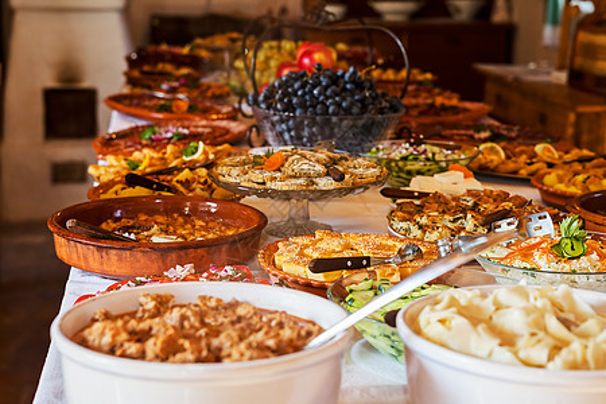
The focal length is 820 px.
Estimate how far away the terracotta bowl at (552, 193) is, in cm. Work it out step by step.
Endpoints: (533, 176), (569, 203)
True size ≈ 10.0 cm
Apparent size = √((569 − 533)² + (203 − 176)²) = 45 px
Depth = focal length × true size ÷ apparent size = 820 × 10.0 ÷ 45 = 182.2 cm
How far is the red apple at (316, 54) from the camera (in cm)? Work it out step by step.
Endpoints: (295, 56), (336, 56)
True size ≈ 15.8 cm
Apparent size = 336 − 295 = 41 px
Depth = focal length × true size ÷ apparent size = 820 × 15.8 ÷ 41 = 316.0 cm
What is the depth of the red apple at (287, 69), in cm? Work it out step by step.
Endpoints: (276, 75), (299, 67)
True size ≈ 9.2 cm
Apparent size = √((299 − 276)² + (75 − 67)²) = 24 px
Depth = focal length × true size ÷ apparent size = 820 × 9.2 ÷ 24 = 314.3 cm
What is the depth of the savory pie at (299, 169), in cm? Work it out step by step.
Endpoints: (212, 169), (386, 169)
True size ≈ 32.6 cm
Apparent size = 386 − 212 = 174 px
Depth = focal length × true size ÷ apparent size = 820 × 32.6 ÷ 174 = 153.6 cm
